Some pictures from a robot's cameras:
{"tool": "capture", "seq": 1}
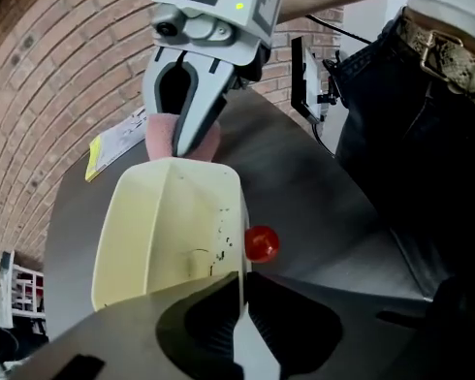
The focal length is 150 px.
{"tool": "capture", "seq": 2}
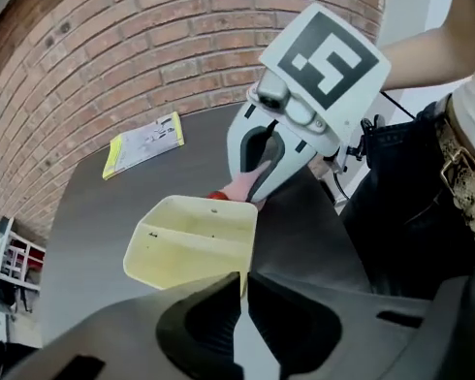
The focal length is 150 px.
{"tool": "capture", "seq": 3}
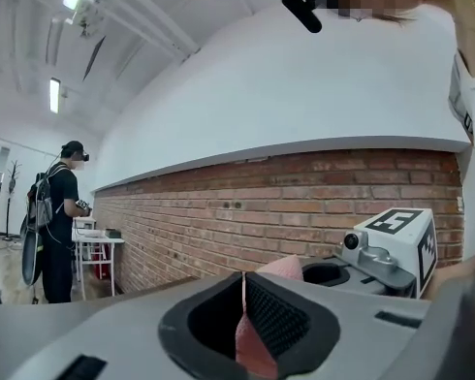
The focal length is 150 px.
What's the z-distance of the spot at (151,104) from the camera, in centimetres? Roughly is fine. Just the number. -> 146
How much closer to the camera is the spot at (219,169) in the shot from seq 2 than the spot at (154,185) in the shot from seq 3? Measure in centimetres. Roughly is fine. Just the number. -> 91
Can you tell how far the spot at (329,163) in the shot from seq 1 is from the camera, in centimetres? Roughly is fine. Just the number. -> 21
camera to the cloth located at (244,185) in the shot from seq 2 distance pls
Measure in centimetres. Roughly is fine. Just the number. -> 17
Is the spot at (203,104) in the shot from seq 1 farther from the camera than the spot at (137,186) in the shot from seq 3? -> no
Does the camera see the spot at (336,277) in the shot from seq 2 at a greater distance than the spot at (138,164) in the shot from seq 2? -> no
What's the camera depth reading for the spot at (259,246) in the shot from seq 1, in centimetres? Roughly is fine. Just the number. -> 12
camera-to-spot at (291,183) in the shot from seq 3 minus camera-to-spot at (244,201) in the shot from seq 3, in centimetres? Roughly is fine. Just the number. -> -10
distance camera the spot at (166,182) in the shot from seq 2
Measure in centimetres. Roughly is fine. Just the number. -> 31
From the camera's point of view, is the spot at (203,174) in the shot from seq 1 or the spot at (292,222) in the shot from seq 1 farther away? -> spot at (292,222) in the shot from seq 1
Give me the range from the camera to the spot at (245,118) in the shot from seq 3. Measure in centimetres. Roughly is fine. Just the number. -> 66
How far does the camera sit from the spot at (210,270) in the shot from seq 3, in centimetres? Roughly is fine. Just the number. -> 74
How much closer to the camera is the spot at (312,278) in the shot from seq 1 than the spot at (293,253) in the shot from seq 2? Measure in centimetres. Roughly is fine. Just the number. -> 7
